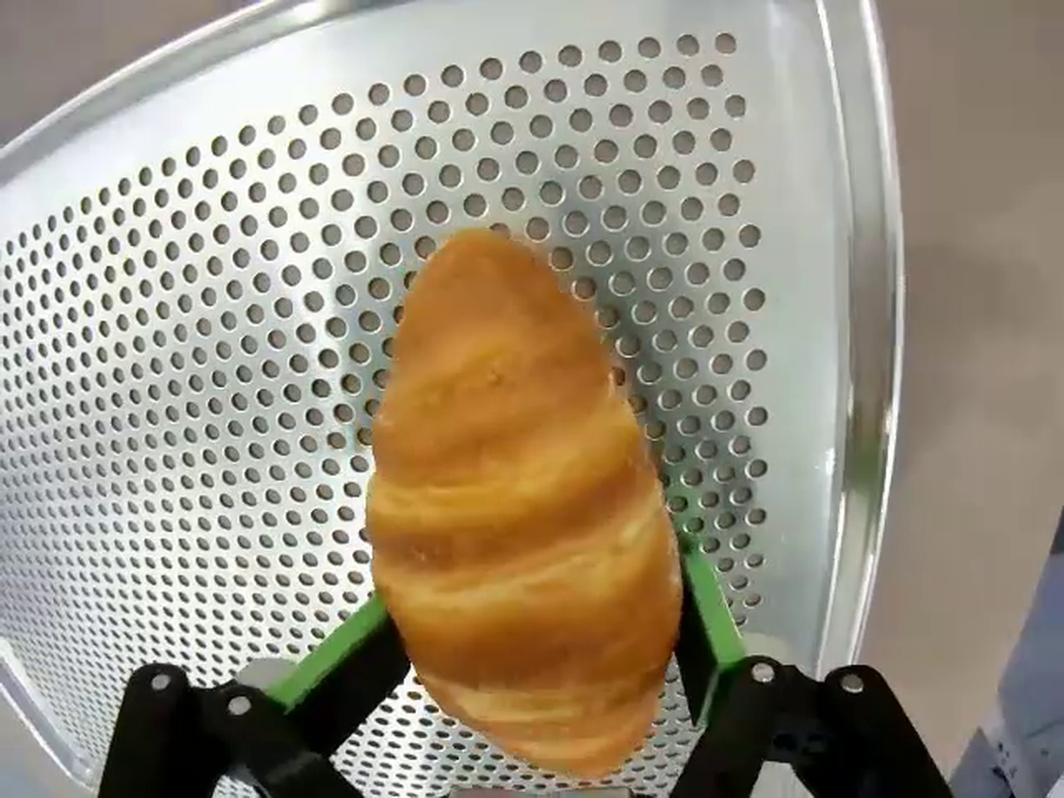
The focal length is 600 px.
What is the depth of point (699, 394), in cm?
13.4
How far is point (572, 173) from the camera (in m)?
0.12
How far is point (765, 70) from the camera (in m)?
0.10
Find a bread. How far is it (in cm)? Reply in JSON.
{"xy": [514, 501], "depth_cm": 9.7}
